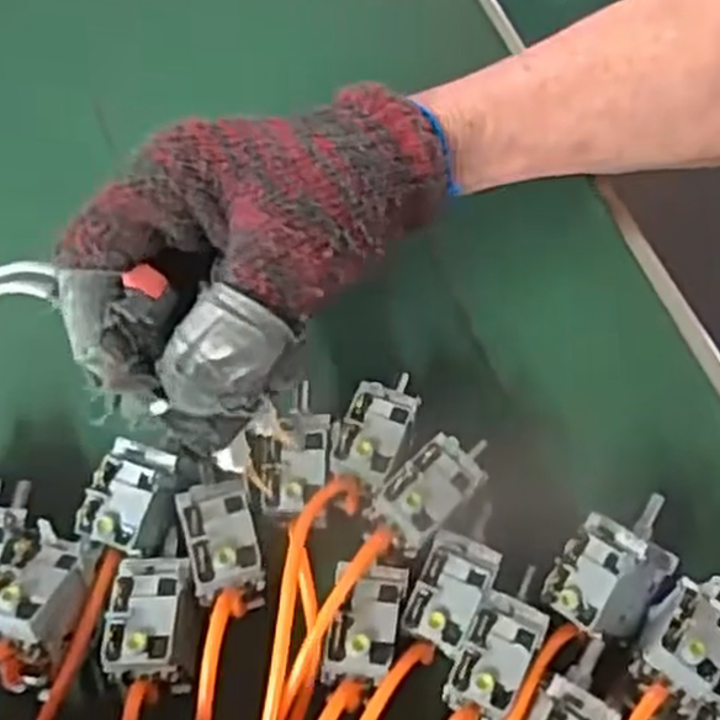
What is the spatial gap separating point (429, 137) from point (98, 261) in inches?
4.86

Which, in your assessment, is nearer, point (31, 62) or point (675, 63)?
point (675, 63)

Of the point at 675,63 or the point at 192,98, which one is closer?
the point at 675,63

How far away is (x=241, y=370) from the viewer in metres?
0.293

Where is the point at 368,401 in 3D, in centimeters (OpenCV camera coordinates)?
(0.4, 1.5, 34.1)

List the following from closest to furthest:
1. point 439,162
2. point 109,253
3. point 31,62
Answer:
1. point 109,253
2. point 439,162
3. point 31,62

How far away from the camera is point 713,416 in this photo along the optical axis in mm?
387

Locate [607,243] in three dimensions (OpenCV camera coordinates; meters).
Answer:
(0.116, -0.055, 0.399)

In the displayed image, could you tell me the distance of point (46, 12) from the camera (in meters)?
0.537

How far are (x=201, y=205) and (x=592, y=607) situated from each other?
0.192 m

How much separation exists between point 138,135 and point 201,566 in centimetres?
32.8

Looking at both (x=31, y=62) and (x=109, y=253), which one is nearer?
(x=109, y=253)

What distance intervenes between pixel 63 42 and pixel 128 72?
40mm

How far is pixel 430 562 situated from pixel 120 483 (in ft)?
0.382

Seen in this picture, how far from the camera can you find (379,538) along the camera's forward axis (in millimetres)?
321

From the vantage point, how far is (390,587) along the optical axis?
0.321 metres

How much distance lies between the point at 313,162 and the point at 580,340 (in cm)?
15.9

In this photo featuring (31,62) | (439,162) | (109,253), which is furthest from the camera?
(31,62)

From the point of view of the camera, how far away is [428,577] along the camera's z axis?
1.051 feet

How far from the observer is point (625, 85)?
339 mm

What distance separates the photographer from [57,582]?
328 millimetres

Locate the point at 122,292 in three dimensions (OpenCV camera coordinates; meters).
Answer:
(-0.074, -0.023, 0.292)

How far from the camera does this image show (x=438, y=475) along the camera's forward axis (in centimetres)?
32.2
